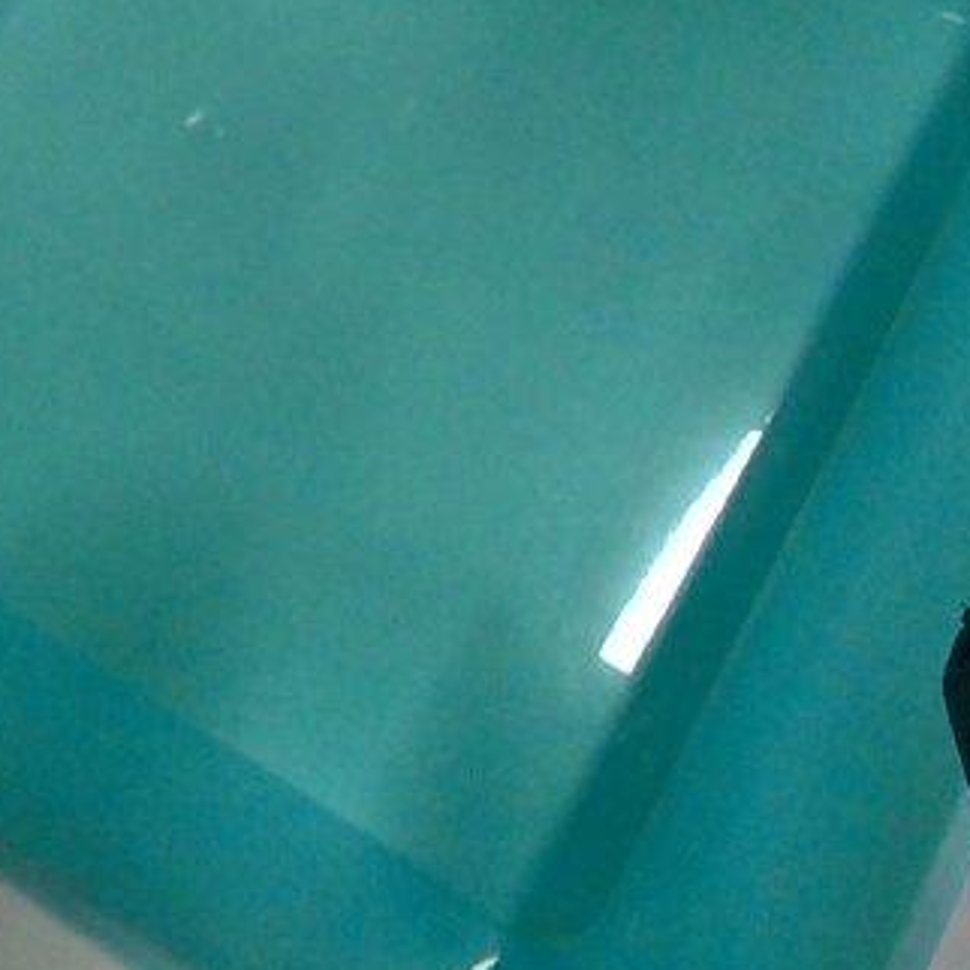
- In the left-right direction, how far is the tub from the fingers? (Unit: cm) Answer in a sentence.
- For the fingers to line up with the tub, the hand should shift 1.9 cm to the right.
- If the end effector travels 10 cm straight along where it's pointed, does it stop short of the tub?
- Yes.
